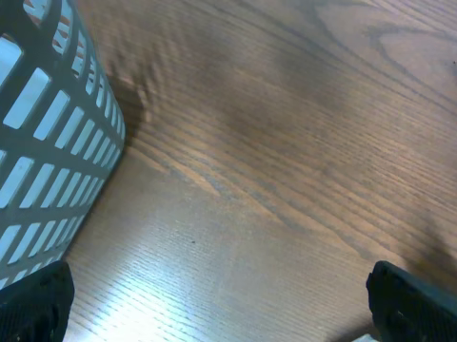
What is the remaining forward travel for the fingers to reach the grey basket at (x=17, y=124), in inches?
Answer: 1.9 inches
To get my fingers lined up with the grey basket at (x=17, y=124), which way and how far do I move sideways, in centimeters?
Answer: 8.1 centimeters left
